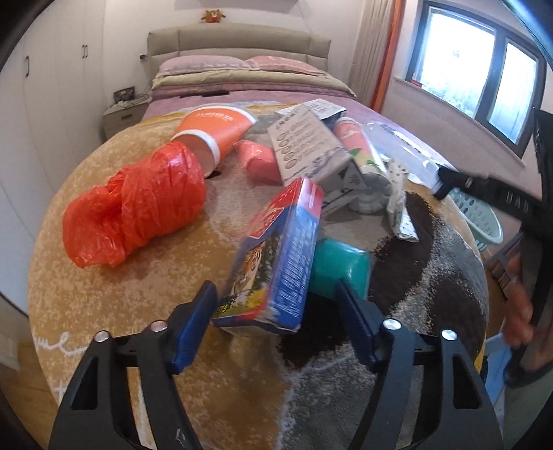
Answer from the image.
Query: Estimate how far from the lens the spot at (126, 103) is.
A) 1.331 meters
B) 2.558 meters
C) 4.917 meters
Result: A
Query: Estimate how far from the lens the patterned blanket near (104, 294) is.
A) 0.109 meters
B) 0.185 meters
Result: A
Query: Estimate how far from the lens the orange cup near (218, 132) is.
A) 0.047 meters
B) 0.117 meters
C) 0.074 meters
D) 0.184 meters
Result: D
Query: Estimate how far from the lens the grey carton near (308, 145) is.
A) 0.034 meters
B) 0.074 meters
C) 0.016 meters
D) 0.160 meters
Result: D
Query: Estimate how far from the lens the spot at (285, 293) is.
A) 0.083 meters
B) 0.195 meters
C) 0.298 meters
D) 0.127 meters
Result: A
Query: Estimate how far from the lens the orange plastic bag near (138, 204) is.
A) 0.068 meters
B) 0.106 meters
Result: B
